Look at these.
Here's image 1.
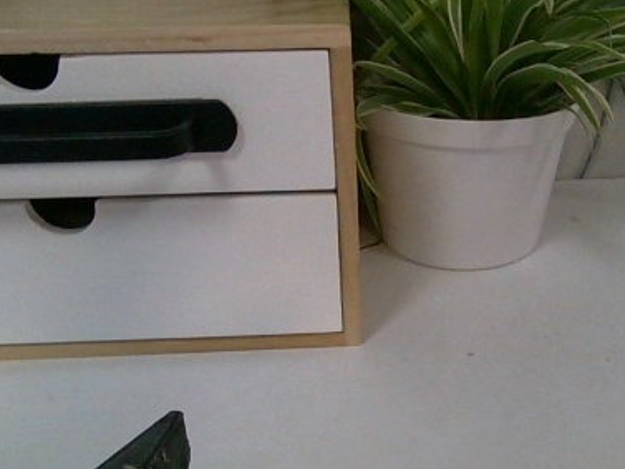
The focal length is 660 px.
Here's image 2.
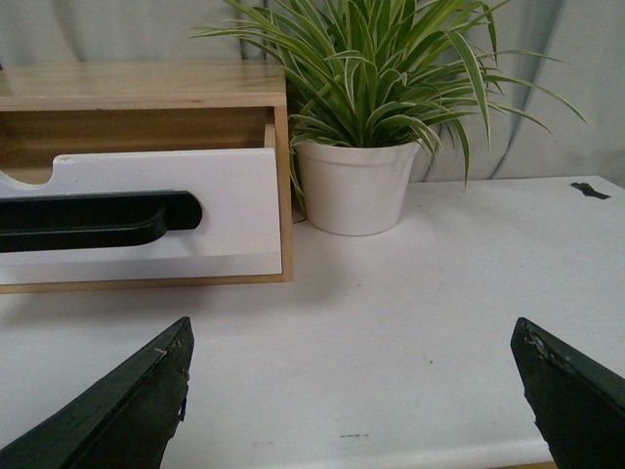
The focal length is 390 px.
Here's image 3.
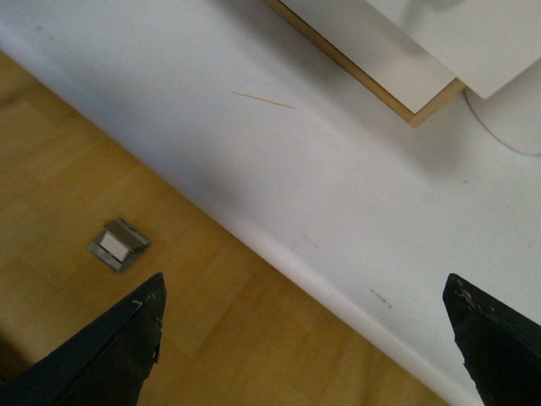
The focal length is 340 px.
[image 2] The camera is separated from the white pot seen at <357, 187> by 49 cm.
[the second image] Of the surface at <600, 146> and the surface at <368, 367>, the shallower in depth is the surface at <368, 367>.
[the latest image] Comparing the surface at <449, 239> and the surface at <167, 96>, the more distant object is the surface at <449, 239>.
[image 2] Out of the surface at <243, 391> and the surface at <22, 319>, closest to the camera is the surface at <243, 391>.
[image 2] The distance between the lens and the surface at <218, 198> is 28 cm.
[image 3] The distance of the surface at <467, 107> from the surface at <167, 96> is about 36 cm.
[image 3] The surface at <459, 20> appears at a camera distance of 18 cm.
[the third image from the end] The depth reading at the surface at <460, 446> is 36 cm.
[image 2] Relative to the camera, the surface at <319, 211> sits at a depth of 54 cm.
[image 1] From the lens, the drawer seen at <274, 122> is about 37 cm away.
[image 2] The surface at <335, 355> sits 36 cm from the camera.
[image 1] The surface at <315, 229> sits 41 cm from the camera.
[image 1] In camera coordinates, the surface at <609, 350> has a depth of 42 cm.
